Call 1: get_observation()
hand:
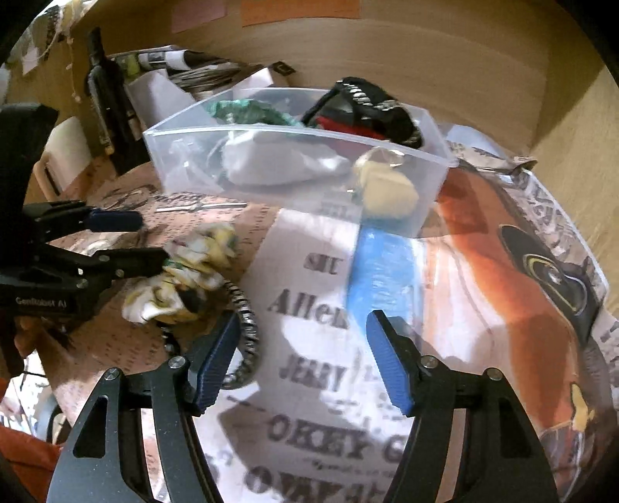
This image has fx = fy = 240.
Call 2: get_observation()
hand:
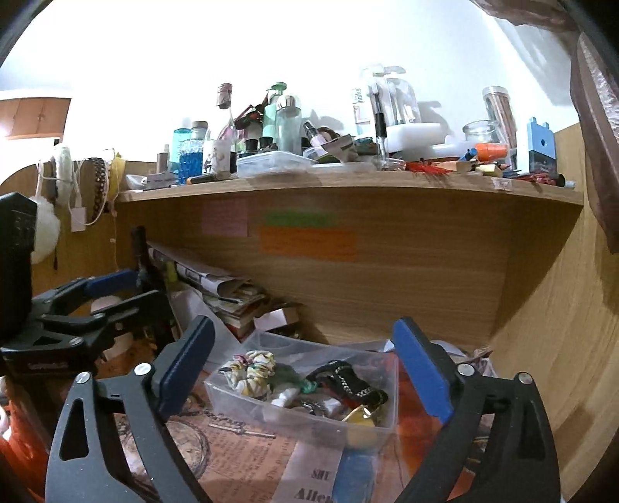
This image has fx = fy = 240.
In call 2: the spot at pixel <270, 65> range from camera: 43.4cm
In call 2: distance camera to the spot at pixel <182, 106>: 54.9cm
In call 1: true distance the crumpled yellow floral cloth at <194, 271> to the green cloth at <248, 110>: 16.2cm
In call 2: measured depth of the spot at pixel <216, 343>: 42.8cm
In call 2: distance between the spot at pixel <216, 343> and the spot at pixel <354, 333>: 28.4cm
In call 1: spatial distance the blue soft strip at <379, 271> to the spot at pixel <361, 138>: 8.4cm
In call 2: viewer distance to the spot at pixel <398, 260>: 41.9cm
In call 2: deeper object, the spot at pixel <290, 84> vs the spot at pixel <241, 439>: The spot at pixel <290, 84>
